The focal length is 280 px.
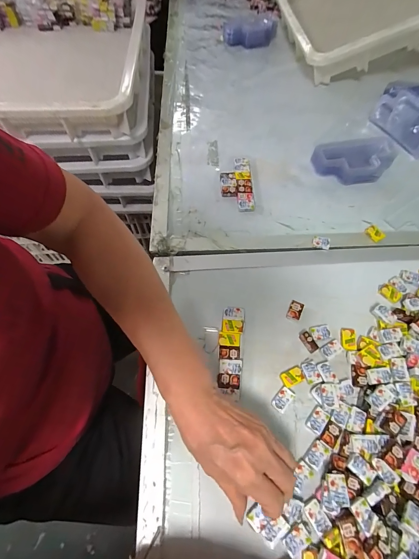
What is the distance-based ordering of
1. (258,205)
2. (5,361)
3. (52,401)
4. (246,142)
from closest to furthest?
(5,361), (52,401), (258,205), (246,142)

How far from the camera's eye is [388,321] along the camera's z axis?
350 mm

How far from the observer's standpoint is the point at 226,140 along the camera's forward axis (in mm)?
557

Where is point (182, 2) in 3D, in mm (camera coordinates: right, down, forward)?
(-77, -817, 869)

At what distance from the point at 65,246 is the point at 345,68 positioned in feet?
2.274

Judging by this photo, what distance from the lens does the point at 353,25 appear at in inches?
28.20

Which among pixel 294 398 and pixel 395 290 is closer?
pixel 294 398

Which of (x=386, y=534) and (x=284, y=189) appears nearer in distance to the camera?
(x=386, y=534)

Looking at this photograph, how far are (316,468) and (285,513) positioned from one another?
51 mm

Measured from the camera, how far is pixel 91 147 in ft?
1.854

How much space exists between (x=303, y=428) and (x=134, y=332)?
21.0 cm

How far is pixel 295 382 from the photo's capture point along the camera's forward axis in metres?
0.323

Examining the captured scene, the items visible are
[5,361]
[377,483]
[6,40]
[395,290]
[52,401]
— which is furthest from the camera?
[6,40]

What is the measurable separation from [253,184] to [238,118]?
203mm

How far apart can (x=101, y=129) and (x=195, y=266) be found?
0.332m

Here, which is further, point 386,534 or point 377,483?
point 377,483

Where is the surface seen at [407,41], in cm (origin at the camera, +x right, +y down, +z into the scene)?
(40.1, -48.1, 57.3)

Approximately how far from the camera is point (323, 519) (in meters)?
0.261

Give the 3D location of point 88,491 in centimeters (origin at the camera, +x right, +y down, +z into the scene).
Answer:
(-16.6, 29.2, 39.2)

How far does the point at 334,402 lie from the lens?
1.007ft

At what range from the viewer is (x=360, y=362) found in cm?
32.9

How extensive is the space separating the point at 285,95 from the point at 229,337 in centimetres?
58.3

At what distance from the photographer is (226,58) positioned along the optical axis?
70.0cm
